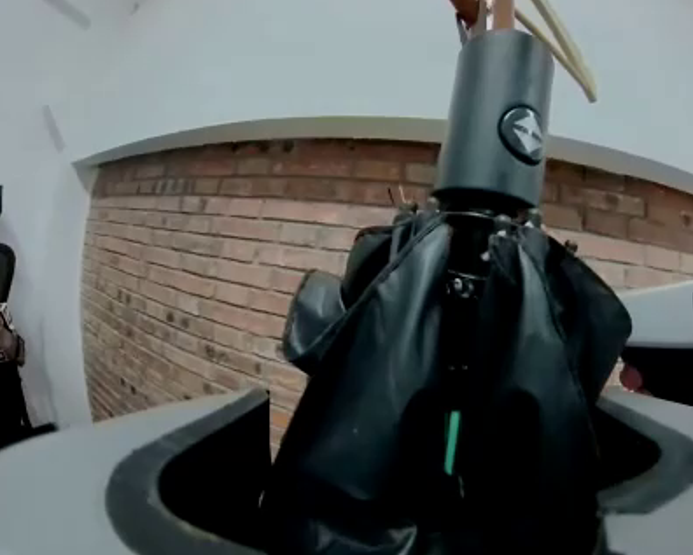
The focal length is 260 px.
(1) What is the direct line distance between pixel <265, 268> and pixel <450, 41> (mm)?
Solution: 674 mm.
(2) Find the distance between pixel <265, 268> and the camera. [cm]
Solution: 69.5 cm.
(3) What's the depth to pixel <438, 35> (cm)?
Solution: 40.4 cm.
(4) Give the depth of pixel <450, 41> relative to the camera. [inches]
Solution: 15.5 in.
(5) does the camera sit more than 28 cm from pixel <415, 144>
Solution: Yep.
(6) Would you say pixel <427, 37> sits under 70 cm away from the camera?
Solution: Yep.
